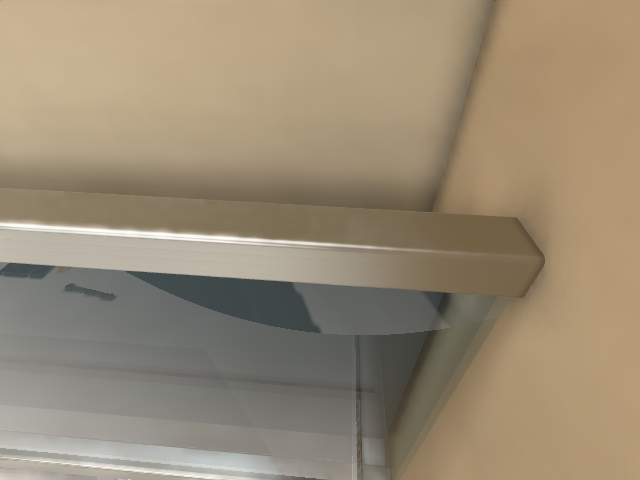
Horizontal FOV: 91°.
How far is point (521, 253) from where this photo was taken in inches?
8.19

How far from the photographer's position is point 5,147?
17.38 inches

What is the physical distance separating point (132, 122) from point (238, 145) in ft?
0.45

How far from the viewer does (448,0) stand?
304 mm

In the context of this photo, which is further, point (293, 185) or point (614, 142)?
point (293, 185)

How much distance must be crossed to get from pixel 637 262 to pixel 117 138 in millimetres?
519

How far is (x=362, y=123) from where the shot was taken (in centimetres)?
38.4

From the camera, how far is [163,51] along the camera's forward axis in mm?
350

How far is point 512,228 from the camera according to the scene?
0.23 metres

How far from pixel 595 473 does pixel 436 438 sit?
255 mm

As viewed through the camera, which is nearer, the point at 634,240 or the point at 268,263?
the point at 634,240

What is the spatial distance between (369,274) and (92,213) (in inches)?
8.24

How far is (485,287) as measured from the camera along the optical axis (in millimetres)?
223

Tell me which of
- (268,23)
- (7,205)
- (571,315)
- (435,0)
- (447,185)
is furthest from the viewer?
(447,185)

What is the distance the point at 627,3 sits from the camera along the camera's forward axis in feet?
0.51

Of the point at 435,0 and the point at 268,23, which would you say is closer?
the point at 435,0

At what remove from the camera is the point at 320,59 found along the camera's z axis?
0.34 metres

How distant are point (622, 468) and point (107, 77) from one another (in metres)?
0.54

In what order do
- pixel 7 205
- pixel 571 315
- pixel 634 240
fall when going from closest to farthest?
1. pixel 634 240
2. pixel 571 315
3. pixel 7 205

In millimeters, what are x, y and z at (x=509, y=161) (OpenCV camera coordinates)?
(154, -64, 256)

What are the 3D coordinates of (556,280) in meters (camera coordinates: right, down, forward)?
(0.146, 0.025, 0.194)

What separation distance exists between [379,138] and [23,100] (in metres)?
0.45

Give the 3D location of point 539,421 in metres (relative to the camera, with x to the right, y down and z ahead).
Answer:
(0.140, 0.116, 0.201)
